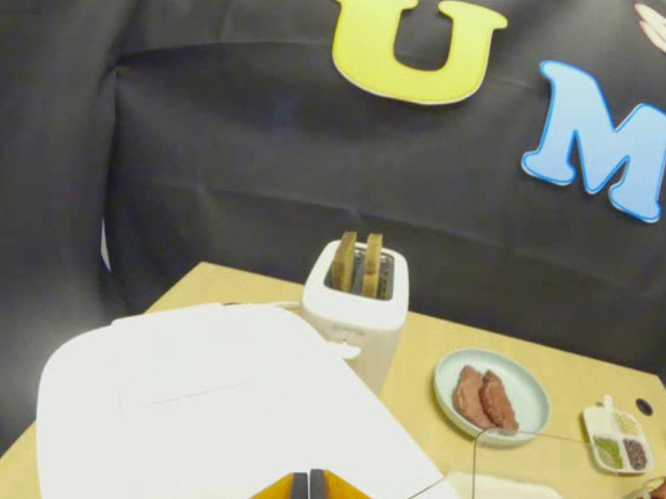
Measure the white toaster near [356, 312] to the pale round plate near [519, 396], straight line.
37.0 cm
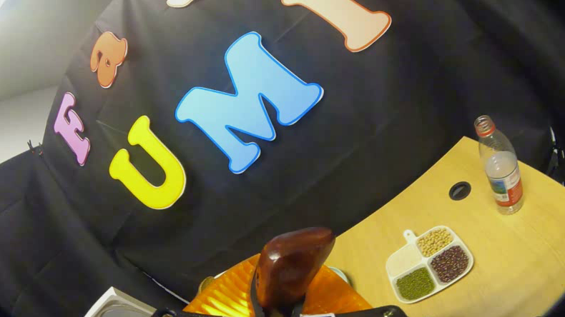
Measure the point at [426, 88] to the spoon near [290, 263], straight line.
61.2 cm
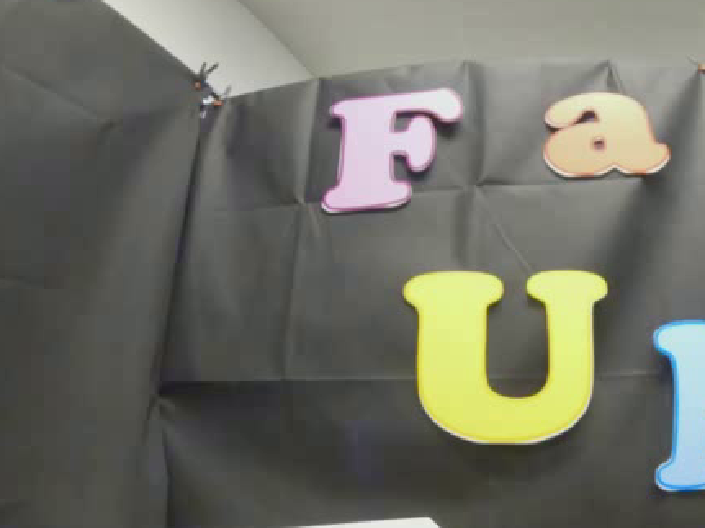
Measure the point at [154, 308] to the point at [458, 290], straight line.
61.1 cm
